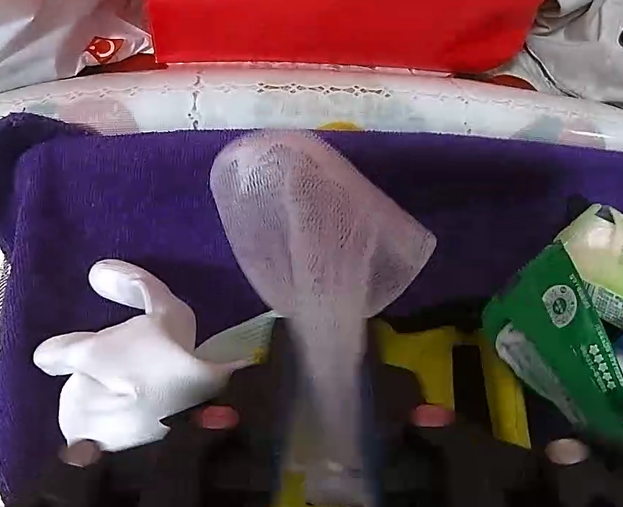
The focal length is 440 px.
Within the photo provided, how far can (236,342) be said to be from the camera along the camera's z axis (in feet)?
0.418

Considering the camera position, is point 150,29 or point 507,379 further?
point 150,29

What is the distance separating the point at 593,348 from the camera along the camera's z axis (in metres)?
0.141

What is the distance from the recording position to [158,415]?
0.103 m

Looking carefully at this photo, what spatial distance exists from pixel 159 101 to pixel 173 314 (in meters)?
0.092

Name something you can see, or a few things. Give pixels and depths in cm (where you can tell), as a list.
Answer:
- yellow pouch (430, 353): 15.7 cm
- white mesh sleeve (322, 238)
- purple towel (127, 209): 16.2 cm
- white glove (120, 368): 10.4 cm
- green packet (559, 353): 13.9 cm

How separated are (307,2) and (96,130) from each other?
4.72 inches

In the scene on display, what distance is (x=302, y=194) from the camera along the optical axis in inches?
4.94

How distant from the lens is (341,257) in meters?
0.125

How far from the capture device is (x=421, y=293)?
175 millimetres

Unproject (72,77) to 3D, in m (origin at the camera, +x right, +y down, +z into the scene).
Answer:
(-0.125, -0.088, 0.193)

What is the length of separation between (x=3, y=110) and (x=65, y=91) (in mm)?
33

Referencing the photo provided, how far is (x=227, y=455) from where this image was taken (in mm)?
76

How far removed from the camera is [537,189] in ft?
0.667

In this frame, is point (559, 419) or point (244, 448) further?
point (559, 419)

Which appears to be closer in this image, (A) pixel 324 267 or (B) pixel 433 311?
(A) pixel 324 267

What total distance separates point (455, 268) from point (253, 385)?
0.394 ft

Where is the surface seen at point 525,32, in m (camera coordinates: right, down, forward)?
(0.133, -0.135, 0.227)
